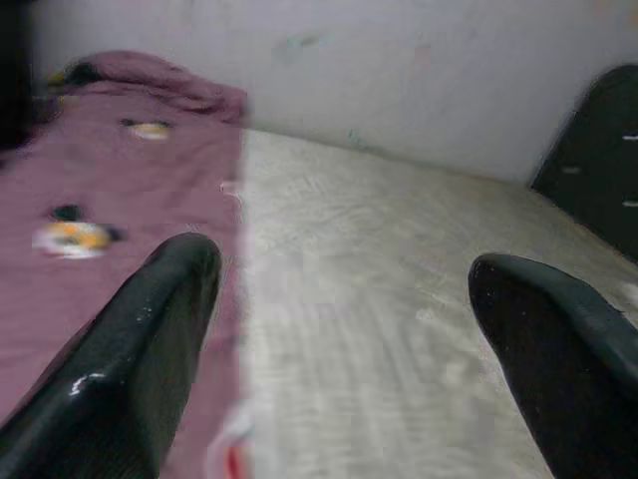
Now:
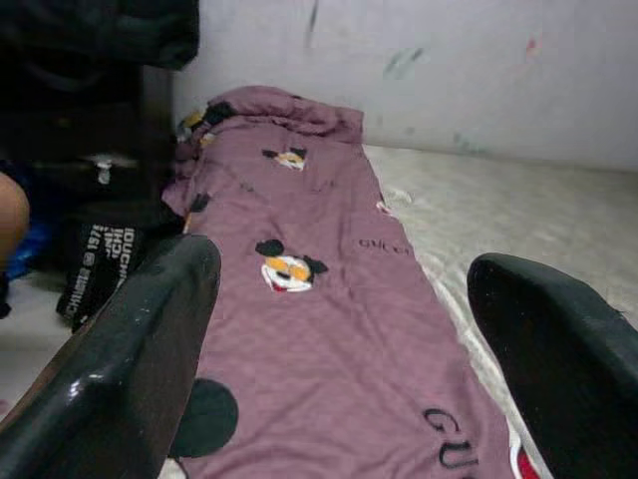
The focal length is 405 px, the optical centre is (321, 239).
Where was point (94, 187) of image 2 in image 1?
out of view
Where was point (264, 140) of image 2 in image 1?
[128, 108]
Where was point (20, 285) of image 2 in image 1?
out of view
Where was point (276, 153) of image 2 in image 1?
[134, 122]
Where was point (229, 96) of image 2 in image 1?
[98, 58]
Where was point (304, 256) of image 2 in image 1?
[108, 225]
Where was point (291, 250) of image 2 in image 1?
[96, 218]
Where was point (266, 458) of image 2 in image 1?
out of view
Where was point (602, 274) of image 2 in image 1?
[439, 272]
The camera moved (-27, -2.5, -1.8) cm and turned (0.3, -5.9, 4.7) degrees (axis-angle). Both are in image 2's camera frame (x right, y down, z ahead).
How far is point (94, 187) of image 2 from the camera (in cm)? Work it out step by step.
Match in image 1: out of view, so can't triangulate
Estimated depth ≈ 97.3 cm
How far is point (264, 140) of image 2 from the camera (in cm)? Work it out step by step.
Match in image 1: (128, 108)
Lens distortion: small
Without the rotation = (128, 108) rotated by (-0.3, 5.9, -4.7) degrees = (168, 130)
Parallax in x = 168 − 264 = -96 px
Pixels from centre = 168 − 321 = -153 px
Depth = (focal length × move right − pixels from centre × move ahead) / parallax = (405 × (-27) − (-153) × (-1.8)) / (-96) = (-10935 − 275.4) / (-96) = -11210.4 / (-96) = 116.8 cm
